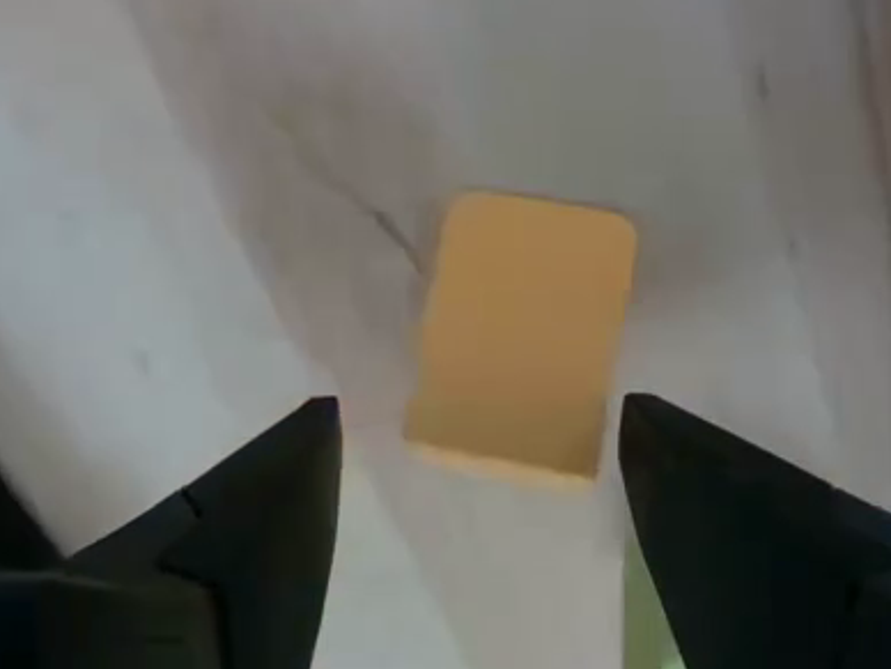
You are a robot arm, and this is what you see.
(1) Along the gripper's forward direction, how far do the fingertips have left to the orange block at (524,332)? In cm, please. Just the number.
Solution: 1.6
